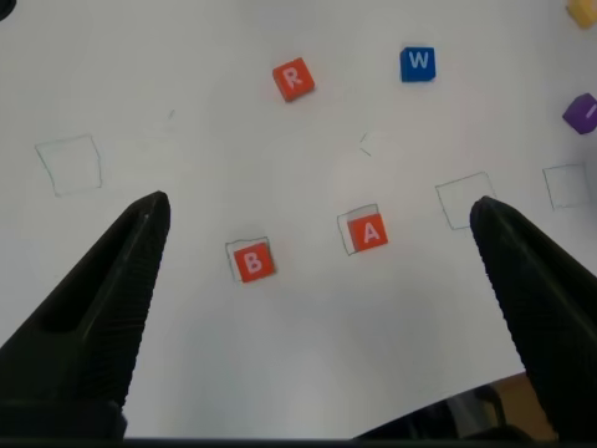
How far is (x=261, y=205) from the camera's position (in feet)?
1.250

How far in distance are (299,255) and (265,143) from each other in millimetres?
112

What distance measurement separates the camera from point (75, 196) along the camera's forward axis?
1.163ft

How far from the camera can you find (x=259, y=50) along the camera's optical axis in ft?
1.266

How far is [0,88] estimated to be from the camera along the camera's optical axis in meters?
0.348

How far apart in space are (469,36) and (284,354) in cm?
37.5

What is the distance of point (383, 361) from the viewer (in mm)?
394

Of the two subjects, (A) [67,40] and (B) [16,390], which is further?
(A) [67,40]

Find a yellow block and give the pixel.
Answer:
(587, 11)

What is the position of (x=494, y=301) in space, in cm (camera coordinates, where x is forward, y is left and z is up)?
(41.6, -20.0, -8.0)

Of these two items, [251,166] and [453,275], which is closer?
[251,166]

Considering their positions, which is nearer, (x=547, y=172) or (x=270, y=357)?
(x=270, y=357)

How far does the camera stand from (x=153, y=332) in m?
0.361

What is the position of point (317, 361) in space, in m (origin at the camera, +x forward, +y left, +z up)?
(0.384, -0.018, -0.131)

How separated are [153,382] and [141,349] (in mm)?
33

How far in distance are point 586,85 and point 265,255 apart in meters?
0.397

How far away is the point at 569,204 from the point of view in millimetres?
434

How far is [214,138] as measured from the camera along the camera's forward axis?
376mm
